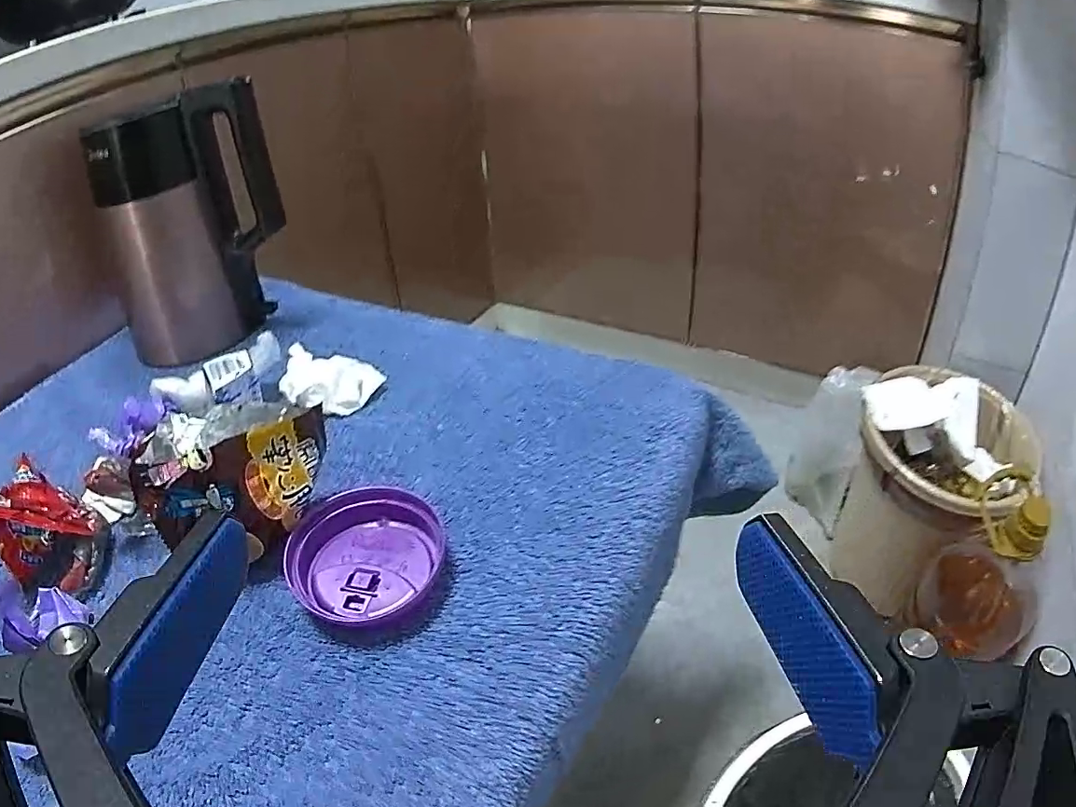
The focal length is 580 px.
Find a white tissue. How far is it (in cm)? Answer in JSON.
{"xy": [337, 384], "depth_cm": 40.1}
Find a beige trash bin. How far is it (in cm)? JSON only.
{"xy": [897, 518], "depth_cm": 52.8}
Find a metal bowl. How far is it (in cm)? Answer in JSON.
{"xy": [783, 787], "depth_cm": 35.1}
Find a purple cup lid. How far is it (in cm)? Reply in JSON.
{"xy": [364, 561], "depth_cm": 27.8}
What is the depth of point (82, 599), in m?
0.26
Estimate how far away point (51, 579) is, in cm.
26.6
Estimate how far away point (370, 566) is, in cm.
27.4
